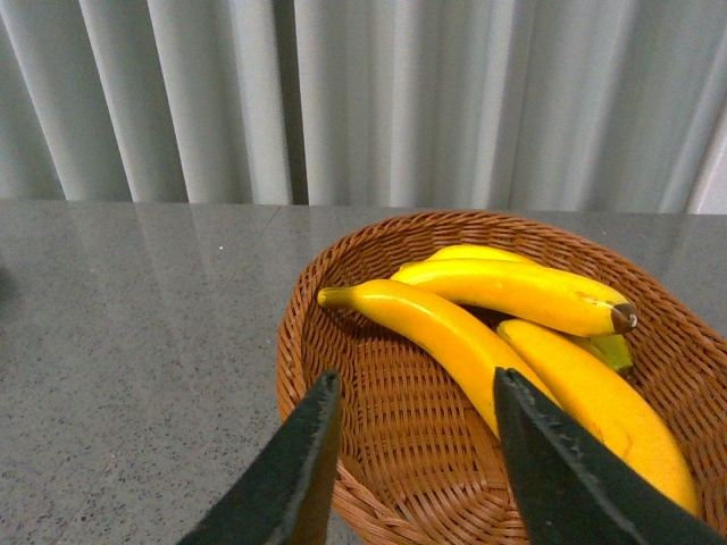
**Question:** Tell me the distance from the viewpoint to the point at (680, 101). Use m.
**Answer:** 0.554 meters.

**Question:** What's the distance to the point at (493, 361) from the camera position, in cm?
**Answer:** 26.9 centimeters.

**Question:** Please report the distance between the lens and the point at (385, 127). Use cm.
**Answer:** 59.7 centimeters.

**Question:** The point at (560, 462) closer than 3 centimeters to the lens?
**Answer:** No.

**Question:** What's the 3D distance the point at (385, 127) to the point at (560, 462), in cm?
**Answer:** 57.4 centimeters.

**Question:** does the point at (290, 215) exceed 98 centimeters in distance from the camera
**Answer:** No.

